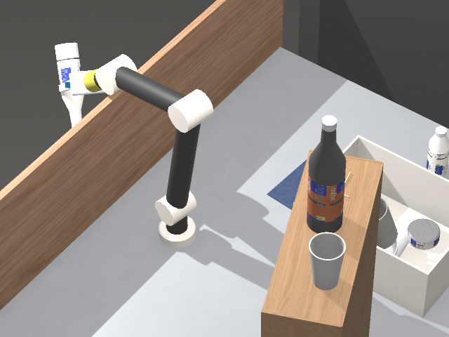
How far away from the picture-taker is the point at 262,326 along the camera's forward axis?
10.668ft

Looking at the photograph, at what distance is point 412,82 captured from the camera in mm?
4637

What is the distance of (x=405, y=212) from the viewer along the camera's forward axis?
424.5 cm

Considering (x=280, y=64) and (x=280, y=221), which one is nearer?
(x=280, y=221)

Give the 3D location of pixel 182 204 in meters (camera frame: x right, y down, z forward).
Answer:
(-0.108, 0.092, 4.073)

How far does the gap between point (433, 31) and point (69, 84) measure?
1048 millimetres

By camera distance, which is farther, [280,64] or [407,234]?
[280,64]

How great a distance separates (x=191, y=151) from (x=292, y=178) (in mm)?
528

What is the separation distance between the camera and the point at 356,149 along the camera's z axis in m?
4.227

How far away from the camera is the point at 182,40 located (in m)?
4.202

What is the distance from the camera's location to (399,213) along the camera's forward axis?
4.244 metres

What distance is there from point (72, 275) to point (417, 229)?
902 millimetres

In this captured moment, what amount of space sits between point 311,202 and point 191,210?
2.808 ft

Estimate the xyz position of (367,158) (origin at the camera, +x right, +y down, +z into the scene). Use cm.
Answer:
(38.1, -2.7, 423.6)

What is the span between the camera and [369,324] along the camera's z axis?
3895 millimetres

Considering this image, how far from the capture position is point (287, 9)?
237.16 inches

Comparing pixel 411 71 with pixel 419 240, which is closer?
pixel 419 240

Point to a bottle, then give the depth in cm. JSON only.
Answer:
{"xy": [65, 68], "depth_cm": 420.4}

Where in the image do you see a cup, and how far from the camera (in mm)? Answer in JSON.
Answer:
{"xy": [326, 259], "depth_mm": 3170}
